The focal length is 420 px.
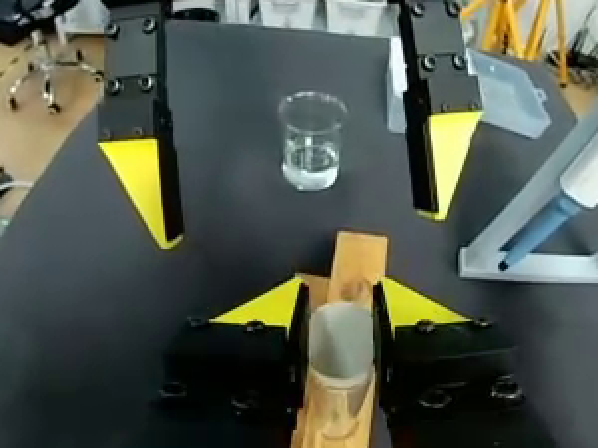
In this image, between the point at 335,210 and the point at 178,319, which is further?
the point at 335,210

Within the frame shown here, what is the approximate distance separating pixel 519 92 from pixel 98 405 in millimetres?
604

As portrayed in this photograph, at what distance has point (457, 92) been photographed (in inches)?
4.98

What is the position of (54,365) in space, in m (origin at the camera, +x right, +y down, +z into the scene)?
(-0.211, 0.134, 0.309)

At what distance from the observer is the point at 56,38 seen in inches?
83.44

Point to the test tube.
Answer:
(335, 363)

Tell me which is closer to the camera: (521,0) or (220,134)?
(220,134)

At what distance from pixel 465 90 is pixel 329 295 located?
6.79 inches

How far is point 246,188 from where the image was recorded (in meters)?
0.438

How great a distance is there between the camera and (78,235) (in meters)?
0.394

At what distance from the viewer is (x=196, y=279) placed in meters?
0.371

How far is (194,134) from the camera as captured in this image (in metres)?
0.489

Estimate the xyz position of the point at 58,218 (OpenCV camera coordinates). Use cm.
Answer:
(-26.0, 0.7, 40.6)

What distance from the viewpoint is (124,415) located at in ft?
0.955

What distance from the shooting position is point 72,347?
0.321 m

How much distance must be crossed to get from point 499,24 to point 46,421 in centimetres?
191.2

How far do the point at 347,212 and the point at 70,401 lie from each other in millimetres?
317
